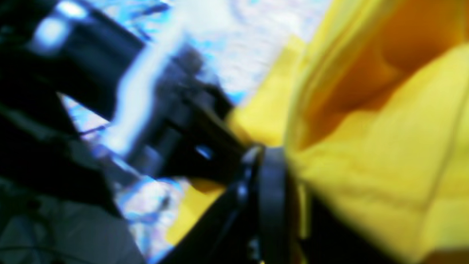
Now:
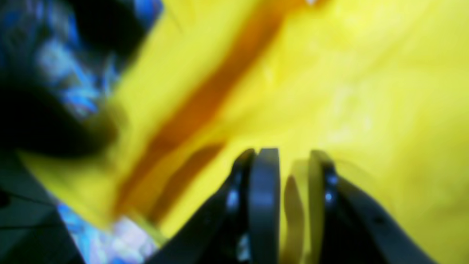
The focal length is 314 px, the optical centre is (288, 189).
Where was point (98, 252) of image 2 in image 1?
out of view
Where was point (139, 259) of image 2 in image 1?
out of view
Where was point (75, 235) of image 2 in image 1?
out of view
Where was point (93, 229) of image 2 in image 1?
out of view
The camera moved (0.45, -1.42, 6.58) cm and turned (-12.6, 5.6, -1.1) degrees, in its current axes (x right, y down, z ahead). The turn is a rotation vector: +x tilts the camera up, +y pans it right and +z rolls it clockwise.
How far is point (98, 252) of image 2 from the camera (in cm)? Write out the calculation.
In image 1: out of view, so can't triangulate
Depth by eye: about 20.9 cm
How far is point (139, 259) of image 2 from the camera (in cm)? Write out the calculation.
In image 1: out of view, so can't triangulate
Depth by eye: about 20.2 cm
